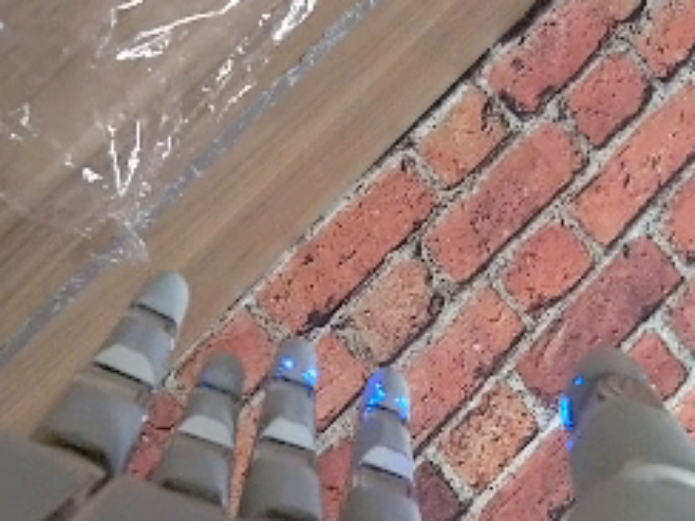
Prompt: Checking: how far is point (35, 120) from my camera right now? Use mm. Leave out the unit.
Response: 209

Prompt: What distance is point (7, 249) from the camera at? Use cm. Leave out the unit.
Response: 24.3

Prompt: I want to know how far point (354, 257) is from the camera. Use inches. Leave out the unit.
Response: 23.2

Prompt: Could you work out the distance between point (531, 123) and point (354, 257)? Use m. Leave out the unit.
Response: 0.212

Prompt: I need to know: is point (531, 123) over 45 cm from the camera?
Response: yep

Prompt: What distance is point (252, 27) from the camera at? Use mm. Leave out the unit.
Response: 274

